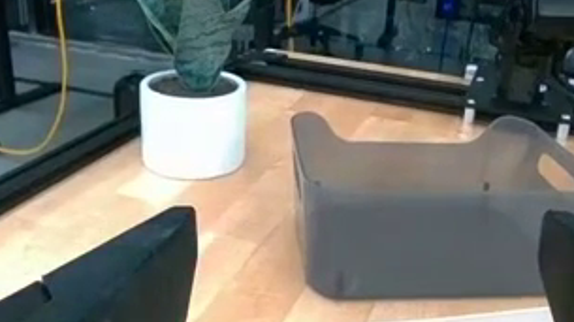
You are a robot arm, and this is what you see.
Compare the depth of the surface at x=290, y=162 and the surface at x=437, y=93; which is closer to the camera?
Comparing the surface at x=290, y=162 with the surface at x=437, y=93, the nearer to the camera is the surface at x=290, y=162.
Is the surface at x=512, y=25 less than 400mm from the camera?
Nope.
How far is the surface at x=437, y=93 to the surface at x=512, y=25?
The segment joining the surface at x=437, y=93 and the surface at x=512, y=25 has a length of 142mm.
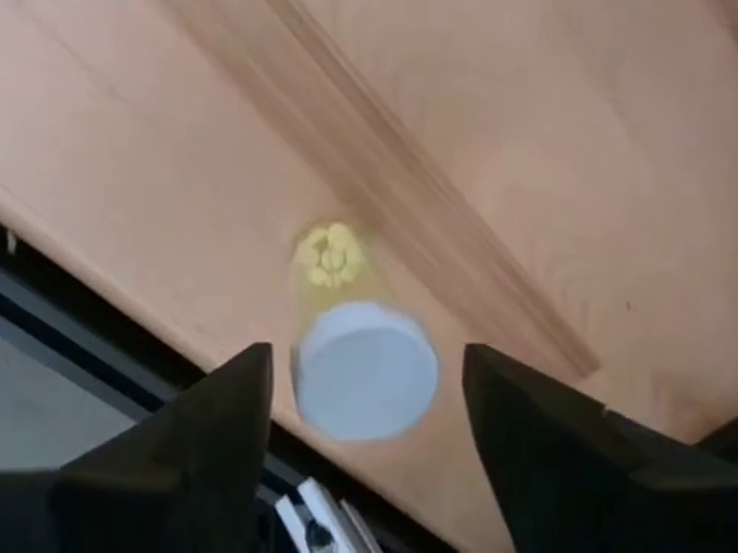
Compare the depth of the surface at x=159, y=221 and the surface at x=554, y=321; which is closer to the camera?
Comparing the surface at x=159, y=221 with the surface at x=554, y=321, the nearer to the camera is the surface at x=159, y=221.
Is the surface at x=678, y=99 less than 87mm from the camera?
Nope.
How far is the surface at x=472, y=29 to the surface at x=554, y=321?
The segment joining the surface at x=472, y=29 and the surface at x=554, y=321 has a length of 96mm.
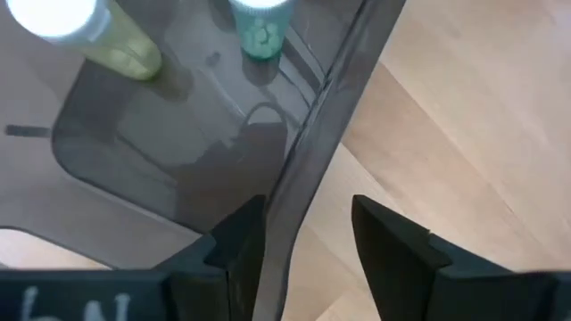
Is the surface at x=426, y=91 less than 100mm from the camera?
Nope.
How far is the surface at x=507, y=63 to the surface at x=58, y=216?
The segment joining the surface at x=507, y=63 and the surface at x=58, y=216 has a length of 277mm.
